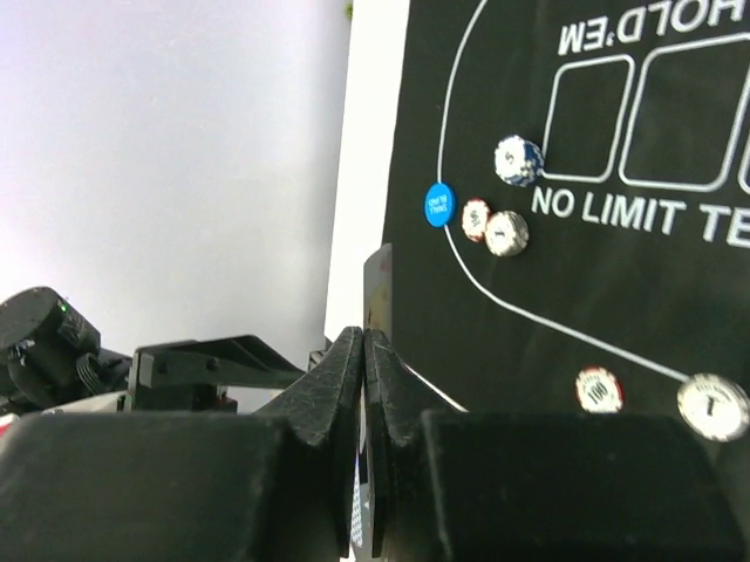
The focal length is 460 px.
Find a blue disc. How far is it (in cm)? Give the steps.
Position in the image: (441, 198)
Opposite edges: (440, 183), (440, 226)
Size in pixels = 226 − 183 = 43 px
Actual size ≈ 5.0 cm
Depth = focal length × actual size / size in pixels = 460 × 5.0 / 43 = 53.5 cm
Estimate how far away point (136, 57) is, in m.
0.644
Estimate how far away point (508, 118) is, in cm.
44.5
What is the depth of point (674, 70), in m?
0.310
